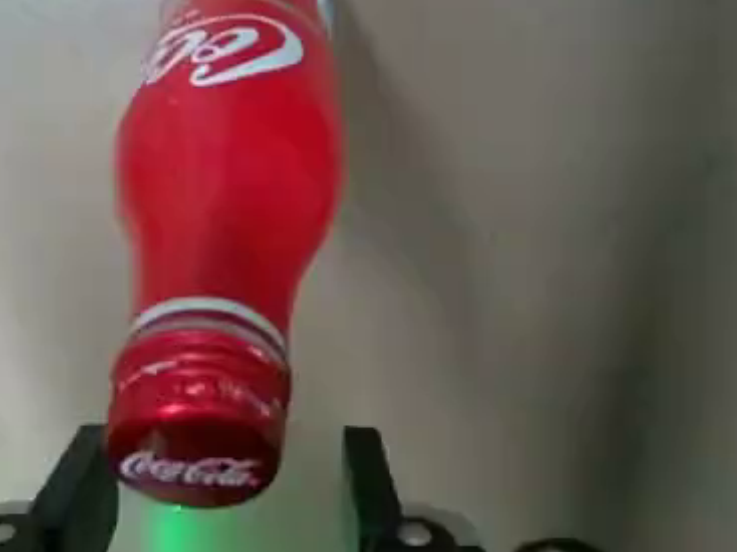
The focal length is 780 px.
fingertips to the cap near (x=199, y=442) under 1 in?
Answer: no
